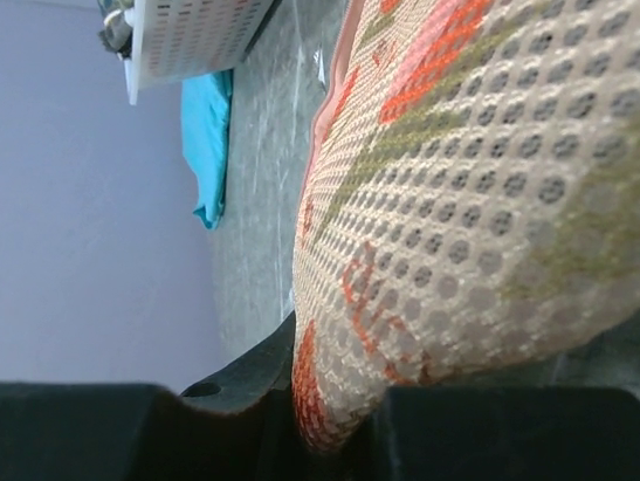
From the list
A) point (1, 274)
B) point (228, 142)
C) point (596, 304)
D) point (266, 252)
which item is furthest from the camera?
point (1, 274)

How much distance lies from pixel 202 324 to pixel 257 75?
49.1 centimetres

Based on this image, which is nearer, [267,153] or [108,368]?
[267,153]

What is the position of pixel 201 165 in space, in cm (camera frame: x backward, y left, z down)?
(-64.5, 16.1, -10.3)

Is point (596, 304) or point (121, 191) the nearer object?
point (596, 304)

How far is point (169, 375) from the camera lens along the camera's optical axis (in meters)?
0.77

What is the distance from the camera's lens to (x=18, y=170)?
2.307 feet

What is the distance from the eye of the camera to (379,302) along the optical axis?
67mm

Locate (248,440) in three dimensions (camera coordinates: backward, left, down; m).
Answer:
(-0.065, 0.010, 0.028)

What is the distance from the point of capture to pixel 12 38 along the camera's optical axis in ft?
2.33

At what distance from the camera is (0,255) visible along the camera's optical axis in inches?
27.18

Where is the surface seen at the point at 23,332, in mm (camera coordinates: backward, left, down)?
(-696, 433, 136)

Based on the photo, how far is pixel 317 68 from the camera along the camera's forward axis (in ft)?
0.99

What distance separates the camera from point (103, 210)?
2.442 ft

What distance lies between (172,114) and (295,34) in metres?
0.52

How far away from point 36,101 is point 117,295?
0.32m

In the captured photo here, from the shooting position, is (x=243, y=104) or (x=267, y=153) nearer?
(x=267, y=153)

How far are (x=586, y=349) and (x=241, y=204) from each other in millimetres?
431

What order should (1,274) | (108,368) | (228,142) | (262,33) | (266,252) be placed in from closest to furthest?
(262,33), (266,252), (228,142), (1,274), (108,368)

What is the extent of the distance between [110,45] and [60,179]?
0.47 m

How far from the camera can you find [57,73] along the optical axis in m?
0.73

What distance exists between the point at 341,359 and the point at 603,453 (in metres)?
0.05

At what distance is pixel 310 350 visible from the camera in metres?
0.08
